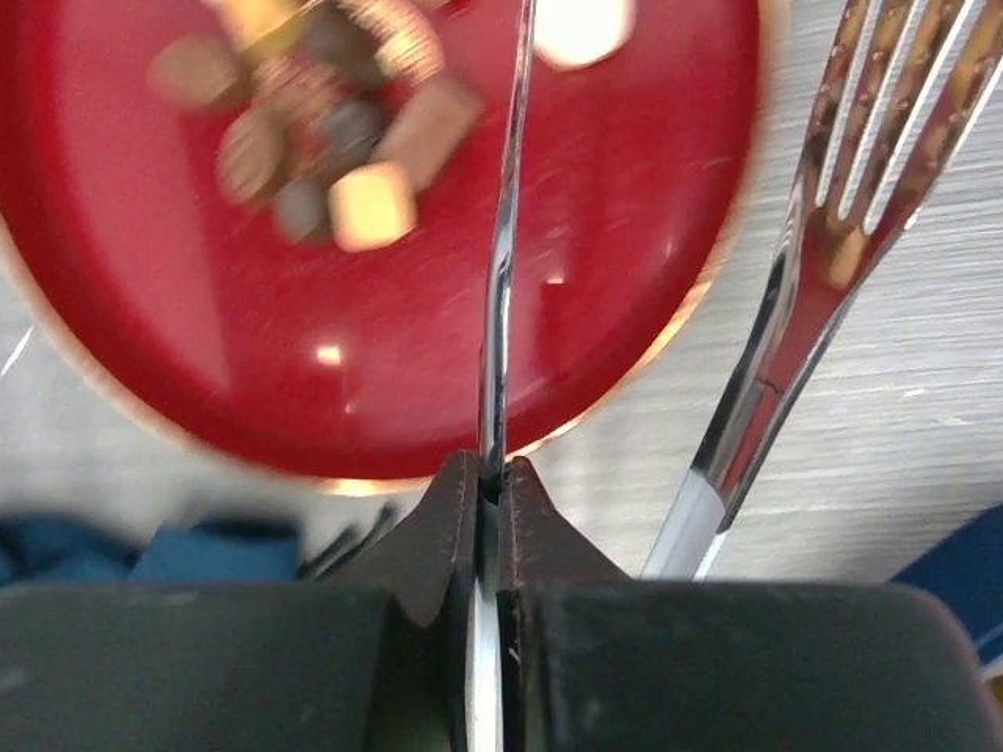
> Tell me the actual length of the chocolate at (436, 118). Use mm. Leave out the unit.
36
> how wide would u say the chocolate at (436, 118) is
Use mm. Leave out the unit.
24
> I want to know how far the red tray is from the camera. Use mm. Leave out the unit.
284
